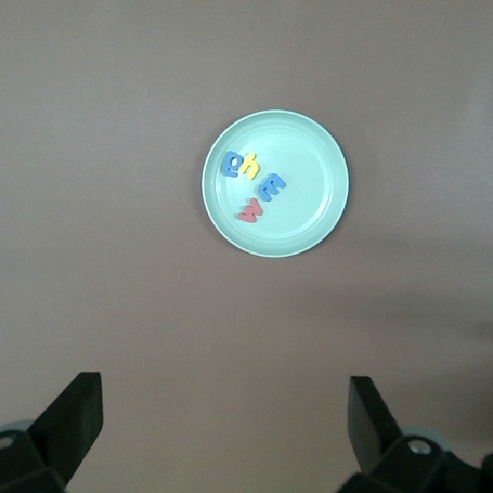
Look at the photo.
**Question:** How far does the blue plate lie from the point of view of this shot? Report lengths in cm. Just the number.
**Answer:** 58.9

**Question:** How wide is the blue plate, so I know how far to open the claw? Report lengths in cm. Just the number.
**Answer:** 19.9

